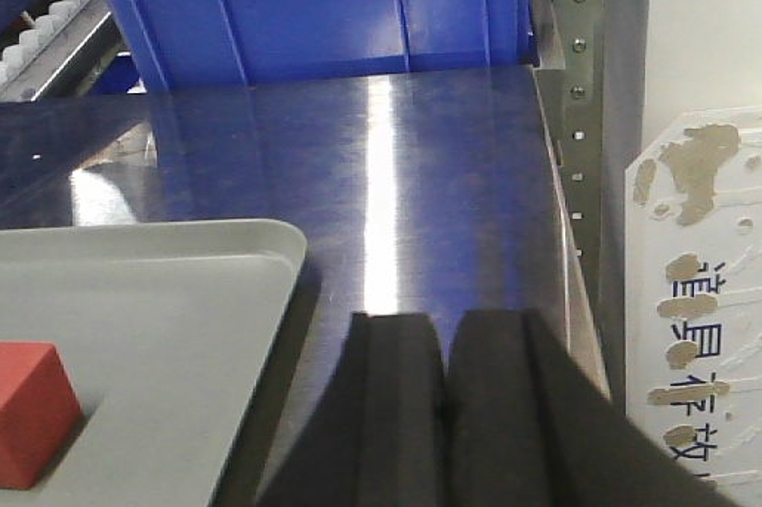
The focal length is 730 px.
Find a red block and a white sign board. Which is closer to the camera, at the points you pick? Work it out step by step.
Red block: at (17, 411), depth ≈ 25.6 cm
White sign board: at (756, 278), depth ≈ 88.8 cm
Compare the depths: 25.6 < 88.8
Answer: red block
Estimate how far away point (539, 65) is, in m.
0.616
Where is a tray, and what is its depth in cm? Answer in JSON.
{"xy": [122, 351], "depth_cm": 32.3}
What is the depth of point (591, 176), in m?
0.777
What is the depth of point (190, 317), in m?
0.340
